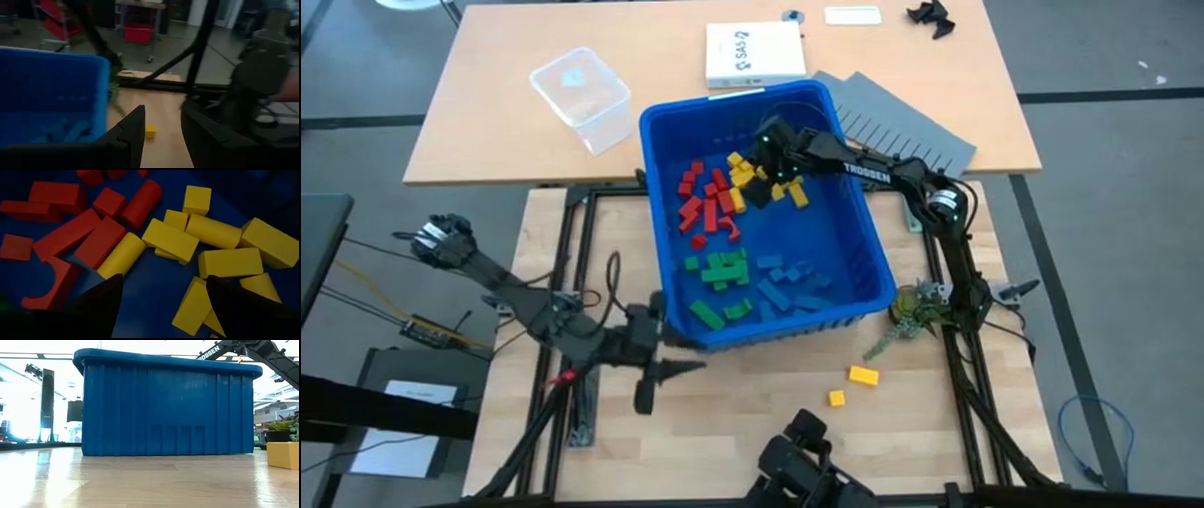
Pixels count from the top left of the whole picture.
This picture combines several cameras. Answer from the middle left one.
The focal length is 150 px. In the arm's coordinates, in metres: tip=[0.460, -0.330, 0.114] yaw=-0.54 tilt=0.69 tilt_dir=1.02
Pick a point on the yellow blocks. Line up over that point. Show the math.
Yellow blocks: pixel (170, 240)
Spot straight below the gripper: (158, 291)
Error right in the picture ≈ 0.012 m
Error up in the picture ≈ 0.055 m
Picture right, in the arm's axes = (cos(yaw), sin(yaw)) = (cos(-0.54), sin(-0.54)) = (0.858, -0.514)
Picture up, in the arm's axes = (-sin(yaw), cos(yaw)) = (0.514, 0.858)
Move = error right × picture right + error up × picture up = 0.012 × (0.858, -0.514) + 0.055 × (0.514, 0.858) = (0.039, 0.041) m
Target = tip + move = (0.460, -0.330) + (0.039, 0.041) = (0.499, -0.289) m
Length of the move = √(0.039² + 0.041²) = 0.057 m
Already lined up (within 0.02 m)? 0.057 ≥ 0.02, so no
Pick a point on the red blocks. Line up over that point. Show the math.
Red blocks: pixel (68, 233)
Spot straight below the gripper: (158, 291)
Error right in the picture ≈ -0.115 m
Error up in the picture ≈ 0.069 m
Picture right, in the arm's axes = (cos(yaw), sin(yaw)) = (cos(-0.54), sin(-0.54)) = (0.858, -0.514)
Picture up, in the arm's axes = (-sin(yaw), cos(yaw)) = (0.514, 0.858)
Move = error right × picture right + error up × picture up = -0.115 × (0.858, -0.514) + 0.069 × (0.514, 0.858) = (-0.063, 0.118) m
Target = tip + move = (0.460, -0.330) + (-0.063, 0.118) = (0.397, -0.212) m
Length of the move = √((-0.063)² + 0.118²) = 0.134 m
Already lined up (within 0.02 m)? 0.134 ≥ 0.02, so no
